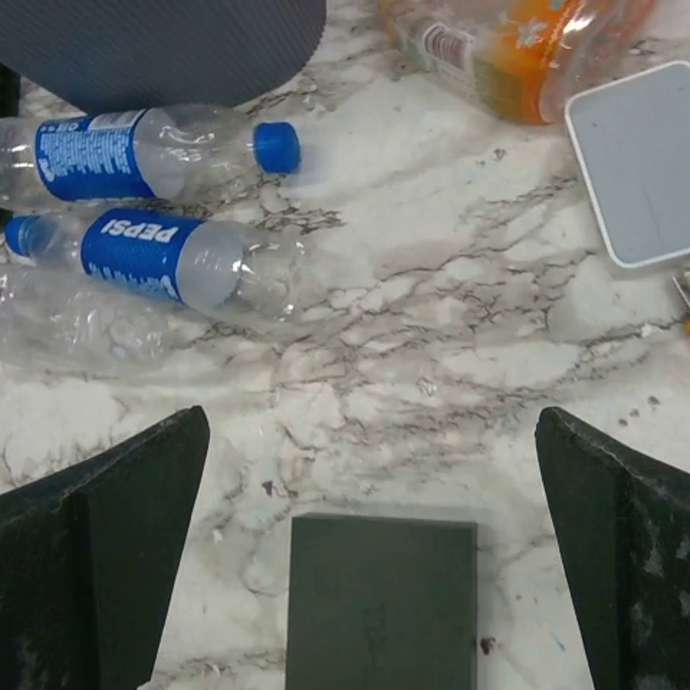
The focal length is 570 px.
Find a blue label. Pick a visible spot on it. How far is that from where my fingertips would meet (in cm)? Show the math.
Where the fingertips would meet: pixel (369, 423), depth ≈ 14.9 cm
Blue label: pixel (85, 154), depth ≈ 35.2 cm
Forward = object depth − fingertip depth = 35.2 − 14.9 = 20.3 cm
Right of the fingertips ≈ -18.7 cm
Down from the fingertips ≈ -14.2 cm
Total distance = √(forward² + right² + down²) = √(20.3² + (-18.7)² + (-14.2)²) = 31.0 cm
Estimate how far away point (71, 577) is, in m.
0.088
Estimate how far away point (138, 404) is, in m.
0.377
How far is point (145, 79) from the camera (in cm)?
35.5
